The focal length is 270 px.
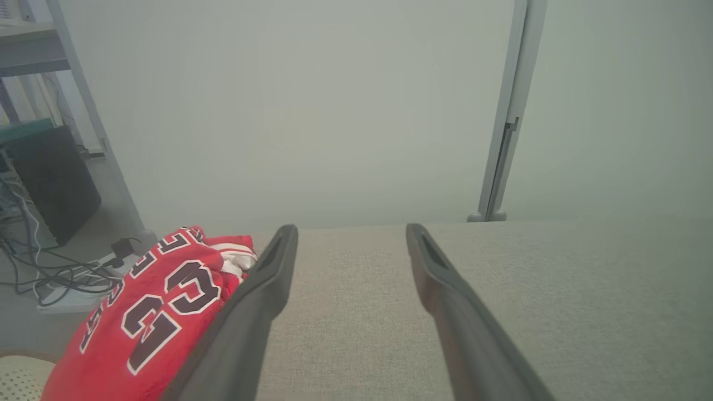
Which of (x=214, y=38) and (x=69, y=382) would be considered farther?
(x=214, y=38)

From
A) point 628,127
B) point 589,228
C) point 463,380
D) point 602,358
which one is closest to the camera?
point 463,380

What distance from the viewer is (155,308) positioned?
0.802 feet

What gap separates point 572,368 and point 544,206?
0.671m

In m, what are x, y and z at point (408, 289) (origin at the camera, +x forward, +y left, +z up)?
(0.333, -0.062, -0.095)

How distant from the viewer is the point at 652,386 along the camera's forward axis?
0.220 metres

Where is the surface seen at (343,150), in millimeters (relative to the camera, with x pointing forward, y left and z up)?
(690, 34, 159)

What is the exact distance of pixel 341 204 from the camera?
75.4cm

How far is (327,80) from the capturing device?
2.030ft

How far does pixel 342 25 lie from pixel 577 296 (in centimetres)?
63.5

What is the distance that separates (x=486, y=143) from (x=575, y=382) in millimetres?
590

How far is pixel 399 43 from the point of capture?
59.3 cm

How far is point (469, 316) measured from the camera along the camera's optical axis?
0.224 feet

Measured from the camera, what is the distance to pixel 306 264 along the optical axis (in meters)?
0.389

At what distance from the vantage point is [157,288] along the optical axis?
25.4 centimetres

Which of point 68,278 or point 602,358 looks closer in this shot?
point 602,358

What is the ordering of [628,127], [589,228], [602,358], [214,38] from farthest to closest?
[628,127] > [214,38] > [589,228] > [602,358]

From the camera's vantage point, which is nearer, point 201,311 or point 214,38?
point 201,311

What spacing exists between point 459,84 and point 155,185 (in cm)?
80.6

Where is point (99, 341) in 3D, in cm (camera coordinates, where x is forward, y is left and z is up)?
(22.9, 22.9, -11.4)

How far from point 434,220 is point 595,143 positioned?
1.538 feet

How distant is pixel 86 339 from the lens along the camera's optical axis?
228mm

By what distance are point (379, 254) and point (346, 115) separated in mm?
393
